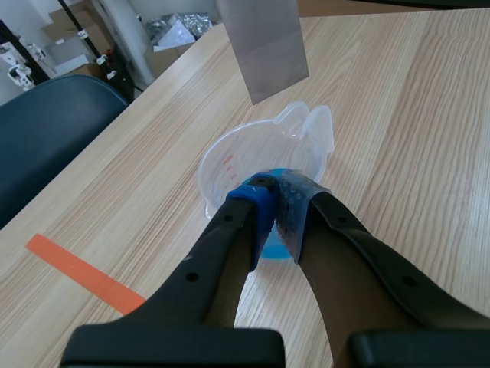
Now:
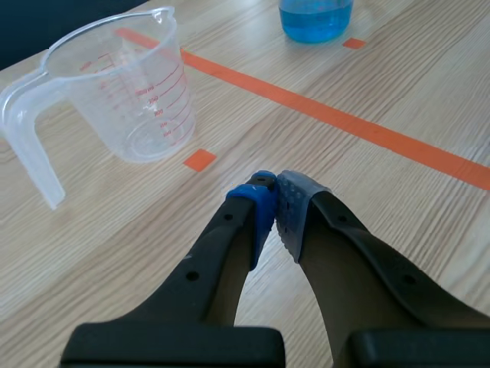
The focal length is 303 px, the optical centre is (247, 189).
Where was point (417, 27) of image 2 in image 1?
[404, 203]
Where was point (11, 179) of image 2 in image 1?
out of view
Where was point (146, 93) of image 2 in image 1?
out of view
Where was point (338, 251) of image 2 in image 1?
on the gripper
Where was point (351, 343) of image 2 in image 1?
on the gripper
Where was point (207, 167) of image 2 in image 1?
out of view
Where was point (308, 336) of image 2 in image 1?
out of view
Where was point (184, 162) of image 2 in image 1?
out of view
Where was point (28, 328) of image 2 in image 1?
out of view
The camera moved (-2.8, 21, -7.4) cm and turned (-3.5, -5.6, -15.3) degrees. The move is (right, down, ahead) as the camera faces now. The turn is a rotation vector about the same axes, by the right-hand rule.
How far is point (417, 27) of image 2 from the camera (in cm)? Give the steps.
In image 1: (404, 203)
Lens distortion: small
With the camera's turn undone = (404, 203) rotated by (3.5, 5.6, 15.3) degrees = (435, 232)
Parallax in y = 232 - 27 = 205 px
Pixels from centre = 232 - 189 = 43 px
Depth = (focal length · move down - pixels from centre · move ahead) / parallax = (303 · 21 - 43 · (-7.4)) / 205 = (6363 - (-318.2)) / 205 = 6681.2 / 205 = 32.6 cm
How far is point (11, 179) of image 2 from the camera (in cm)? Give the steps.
In image 1: out of view, so can't triangulate
Depth ≈ 26.7 cm
